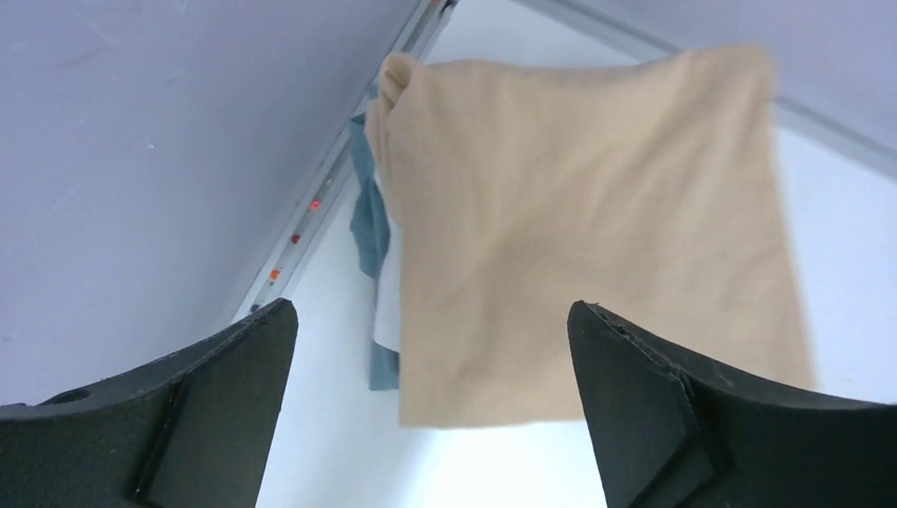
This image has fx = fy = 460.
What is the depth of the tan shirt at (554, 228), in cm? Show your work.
Real size ≈ 22.9 cm
Opposite edges: (402, 246), (780, 202)
Size in pixels = sqrt((780 - 402)^2 + (246 - 202)^2) = 381 px
Distance = focal length * real size / size in pixels = 460 * 22.9 / 381 = 27.6 cm
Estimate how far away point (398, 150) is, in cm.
26.3
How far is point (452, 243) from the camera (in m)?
0.264
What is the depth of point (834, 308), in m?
0.383
